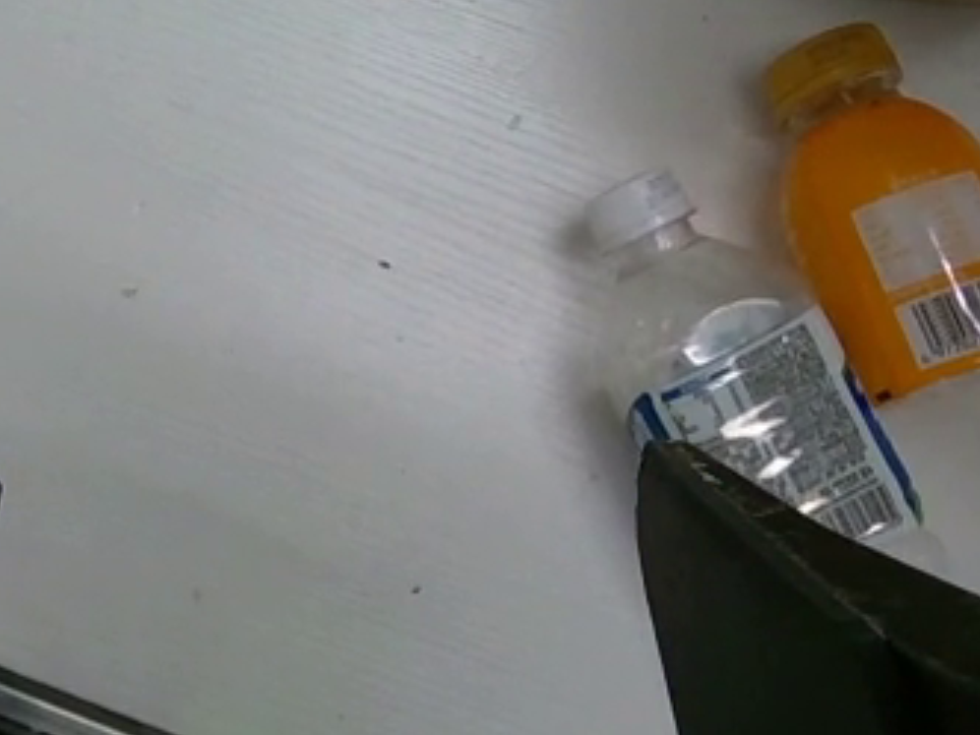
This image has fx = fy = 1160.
[request] In a swap of the orange bottle at (913, 249) and the white cap at (650, 202), is the white cap at (650, 202)'s trip across the image toward the right or left?
[reply] Right.
[request] Listing the orange bottle at (913, 249) and the labelled bottle at (721, 358) by position from left to right, someone accidentally reversed the order. Which ended up first, the labelled bottle at (721, 358) or the orange bottle at (913, 249)?
[reply] The orange bottle.
[request] Discarding the one that sits higher in the picture, which of the labelled bottle at (721, 358) or the white cap at (650, 202) is kept?
[reply] The labelled bottle.
[request] If this image were a map with north pointing up, which of the white cap at (650, 202) or the labelled bottle at (721, 358) would lie further north?
[reply] The white cap.
